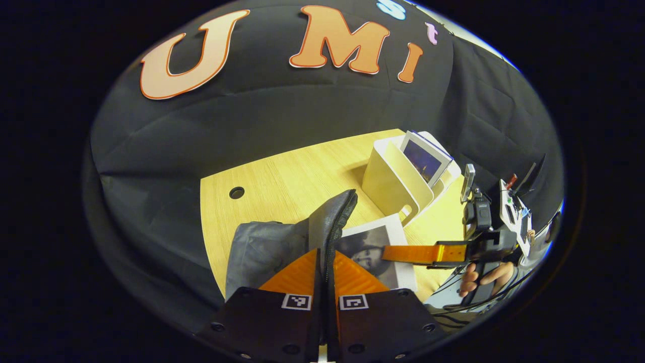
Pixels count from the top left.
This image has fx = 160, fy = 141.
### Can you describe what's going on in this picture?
Seen through a fisheye lens, a gripper with orange fingers reaches over a light wooden table holding a dark grey fabric item, a photo print and a pale holder, while a hand holds another gripper device at the right.

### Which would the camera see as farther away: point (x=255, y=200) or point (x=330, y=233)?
That's point (x=255, y=200).

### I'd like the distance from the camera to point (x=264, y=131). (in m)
0.519 m, roughly.

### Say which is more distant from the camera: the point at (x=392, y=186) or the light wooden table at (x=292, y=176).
Looks like the light wooden table.

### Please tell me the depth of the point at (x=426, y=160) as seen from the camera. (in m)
It's 0.421 m away.

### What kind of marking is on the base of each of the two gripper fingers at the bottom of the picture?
A black and white square marker

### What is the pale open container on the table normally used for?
Holding or organizing items

